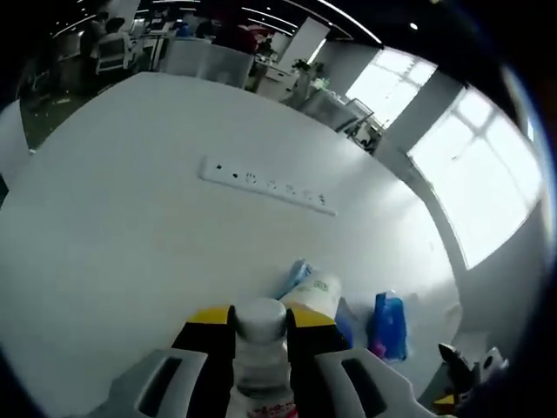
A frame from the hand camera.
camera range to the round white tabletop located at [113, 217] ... 18.7 cm.
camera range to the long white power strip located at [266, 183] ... 32.9 cm.
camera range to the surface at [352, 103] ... 88.7 cm.
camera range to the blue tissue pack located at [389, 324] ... 21.7 cm.
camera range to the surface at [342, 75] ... 282.8 cm.
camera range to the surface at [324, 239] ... 31.2 cm.
